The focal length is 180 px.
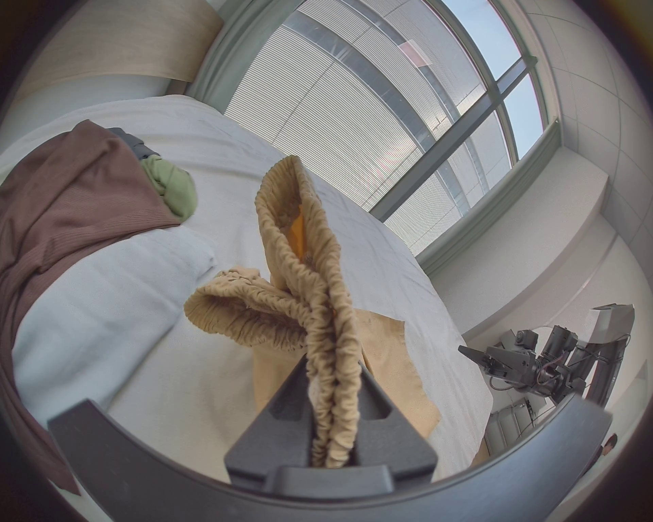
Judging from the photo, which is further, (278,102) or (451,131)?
(451,131)

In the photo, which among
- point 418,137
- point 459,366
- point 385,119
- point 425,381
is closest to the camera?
point 425,381

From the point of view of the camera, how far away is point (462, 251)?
164.0 cm

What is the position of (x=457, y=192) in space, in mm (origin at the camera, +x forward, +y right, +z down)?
(1317, 1206, -632)

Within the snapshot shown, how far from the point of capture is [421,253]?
1.68 meters

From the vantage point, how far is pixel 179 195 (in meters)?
0.19

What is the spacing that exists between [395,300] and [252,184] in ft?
1.68

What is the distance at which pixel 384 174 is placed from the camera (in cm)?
124.7

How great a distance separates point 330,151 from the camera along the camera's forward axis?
41.79 inches

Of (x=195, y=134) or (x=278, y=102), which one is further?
(x=278, y=102)

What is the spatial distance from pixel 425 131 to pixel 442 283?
5.008 feet

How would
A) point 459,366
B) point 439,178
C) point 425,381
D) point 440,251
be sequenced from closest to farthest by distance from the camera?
point 425,381
point 459,366
point 439,178
point 440,251

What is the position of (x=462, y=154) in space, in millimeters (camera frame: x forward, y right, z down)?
(1081, 1126, -887)

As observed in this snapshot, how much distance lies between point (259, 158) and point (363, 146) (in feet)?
2.76

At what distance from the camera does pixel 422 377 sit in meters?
0.33

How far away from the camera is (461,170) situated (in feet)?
3.85

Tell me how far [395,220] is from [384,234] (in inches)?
18.28

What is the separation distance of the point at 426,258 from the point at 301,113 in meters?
1.65

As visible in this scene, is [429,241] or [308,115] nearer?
[308,115]

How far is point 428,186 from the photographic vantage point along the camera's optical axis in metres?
1.26

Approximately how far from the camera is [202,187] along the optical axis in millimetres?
274

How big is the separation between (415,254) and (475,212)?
2.460ft

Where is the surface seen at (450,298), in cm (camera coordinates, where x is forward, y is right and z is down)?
(164.4, 134.4, 40.0)
